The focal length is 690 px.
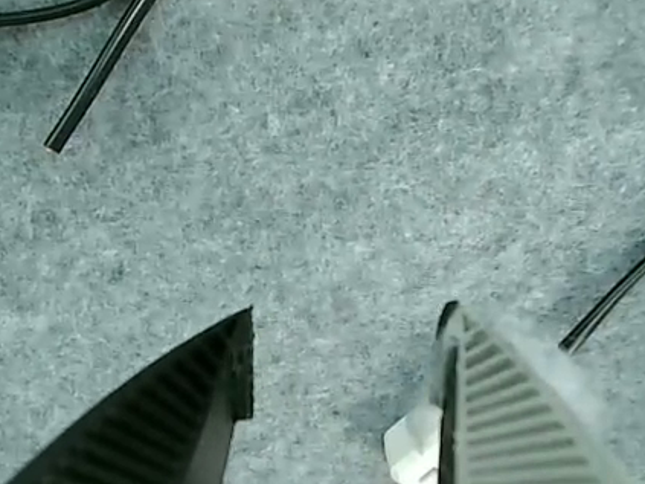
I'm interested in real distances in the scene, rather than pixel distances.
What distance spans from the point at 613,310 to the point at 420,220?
0.066 metres

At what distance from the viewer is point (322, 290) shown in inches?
8.01

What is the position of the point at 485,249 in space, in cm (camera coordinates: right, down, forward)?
(4.7, 0.2, 20.0)

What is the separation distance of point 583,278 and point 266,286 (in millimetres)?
92

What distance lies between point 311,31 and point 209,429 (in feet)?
0.357

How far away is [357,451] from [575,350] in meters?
0.076

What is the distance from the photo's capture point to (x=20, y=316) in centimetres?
20.6

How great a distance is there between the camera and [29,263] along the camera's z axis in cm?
19.9

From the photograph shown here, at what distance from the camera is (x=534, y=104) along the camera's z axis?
0.599ft

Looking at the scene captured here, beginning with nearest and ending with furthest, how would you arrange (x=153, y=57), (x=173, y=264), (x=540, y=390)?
(x=540, y=390), (x=153, y=57), (x=173, y=264)

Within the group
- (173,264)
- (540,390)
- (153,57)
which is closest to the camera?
(540,390)

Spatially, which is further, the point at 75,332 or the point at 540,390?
the point at 75,332

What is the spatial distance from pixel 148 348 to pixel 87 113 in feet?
0.242

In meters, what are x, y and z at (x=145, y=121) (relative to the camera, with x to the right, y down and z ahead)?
(-0.048, -0.032, 0.183)

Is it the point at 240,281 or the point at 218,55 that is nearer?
the point at 218,55

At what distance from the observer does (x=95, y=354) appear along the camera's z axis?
0.210 m

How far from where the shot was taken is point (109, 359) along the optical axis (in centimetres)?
21.1

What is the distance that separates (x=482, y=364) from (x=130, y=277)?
0.122 m

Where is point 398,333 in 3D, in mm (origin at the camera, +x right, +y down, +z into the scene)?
(23, 28, 210)

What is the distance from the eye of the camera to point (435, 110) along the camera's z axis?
18.3 centimetres

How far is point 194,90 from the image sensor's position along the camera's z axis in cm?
18.0

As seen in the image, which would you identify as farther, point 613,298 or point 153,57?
point 613,298

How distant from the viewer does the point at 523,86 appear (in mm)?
181
